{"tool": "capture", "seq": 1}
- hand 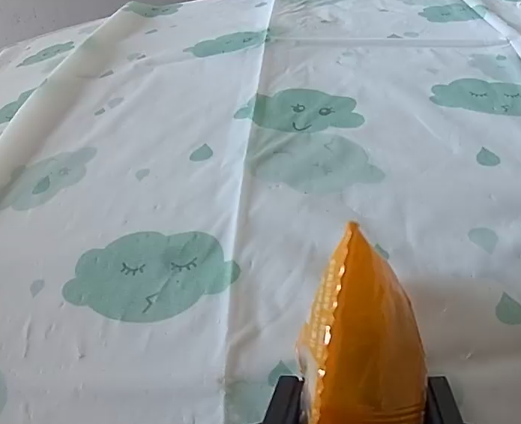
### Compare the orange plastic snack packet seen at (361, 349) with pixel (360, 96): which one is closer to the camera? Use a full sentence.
Between the orange plastic snack packet seen at (361, 349) and pixel (360, 96), the one more in the foreground is the orange plastic snack packet seen at (361, 349).

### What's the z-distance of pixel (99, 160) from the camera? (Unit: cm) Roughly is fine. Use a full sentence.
Relative to the camera, pixel (99, 160) sits at a depth of 24 centimetres.

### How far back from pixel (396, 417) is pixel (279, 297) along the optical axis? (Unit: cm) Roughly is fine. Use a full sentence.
Measured from the camera, pixel (279, 297) sits behind pixel (396, 417) by 7 centimetres.

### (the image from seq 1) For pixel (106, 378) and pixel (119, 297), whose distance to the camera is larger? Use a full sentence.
For pixel (106, 378) versus pixel (119, 297), the deeper object is pixel (119, 297).

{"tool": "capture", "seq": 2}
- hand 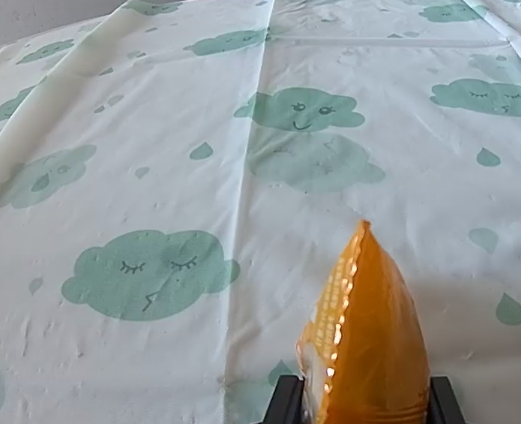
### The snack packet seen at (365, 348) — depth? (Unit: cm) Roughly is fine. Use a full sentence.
The camera is separated from the snack packet seen at (365, 348) by 8 centimetres.

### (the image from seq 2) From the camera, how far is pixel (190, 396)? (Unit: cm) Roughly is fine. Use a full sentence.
Pixel (190, 396) sits 13 centimetres from the camera.

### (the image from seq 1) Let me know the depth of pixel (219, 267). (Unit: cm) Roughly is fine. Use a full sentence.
From the lens, pixel (219, 267) is about 17 centimetres away.

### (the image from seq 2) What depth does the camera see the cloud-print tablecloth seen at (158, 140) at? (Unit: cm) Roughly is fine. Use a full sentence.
The z-distance from the camera to the cloud-print tablecloth seen at (158, 140) is 24 centimetres.

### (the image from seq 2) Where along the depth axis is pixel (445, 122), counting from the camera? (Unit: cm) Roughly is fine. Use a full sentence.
By my estimate, pixel (445, 122) is 22 centimetres from the camera.

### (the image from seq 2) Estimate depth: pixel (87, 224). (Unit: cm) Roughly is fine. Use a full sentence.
The camera sees pixel (87, 224) at a depth of 20 centimetres.

